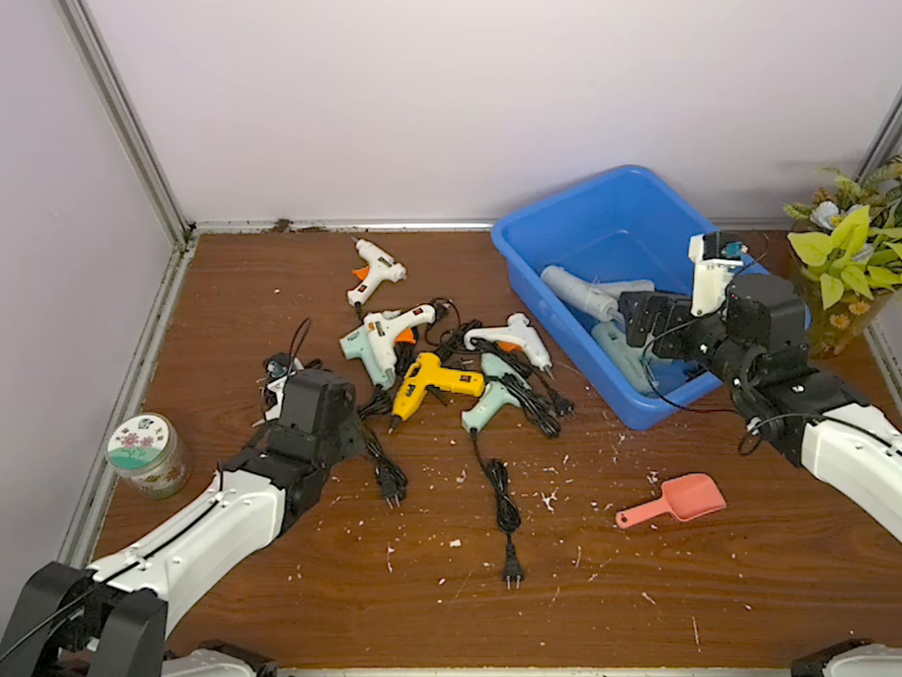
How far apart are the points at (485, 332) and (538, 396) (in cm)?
13.1
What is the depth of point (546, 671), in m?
0.80
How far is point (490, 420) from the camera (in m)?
0.99
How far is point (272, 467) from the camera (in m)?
0.65
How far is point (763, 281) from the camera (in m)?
0.65
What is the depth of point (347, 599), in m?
0.84
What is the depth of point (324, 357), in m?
1.05
